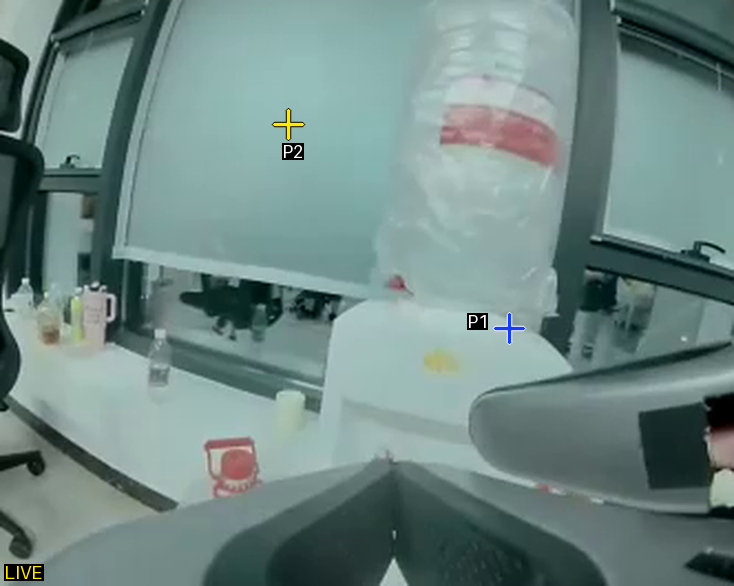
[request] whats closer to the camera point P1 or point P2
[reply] Point P1.
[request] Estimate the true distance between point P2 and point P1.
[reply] About 100.6 cm.
